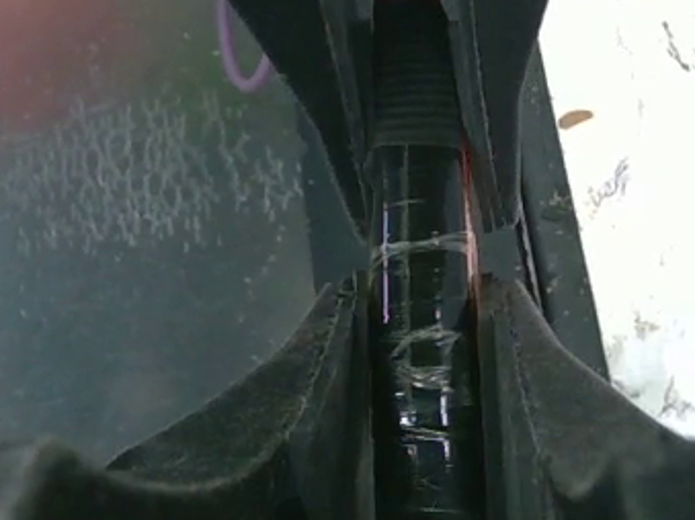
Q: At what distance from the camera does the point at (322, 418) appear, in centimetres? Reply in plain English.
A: 9.2 cm or so.
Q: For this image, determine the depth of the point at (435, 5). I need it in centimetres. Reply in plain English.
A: I'd say 15.0 cm.
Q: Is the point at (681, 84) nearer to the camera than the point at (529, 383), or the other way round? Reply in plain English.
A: Looks like the point at (529, 383).
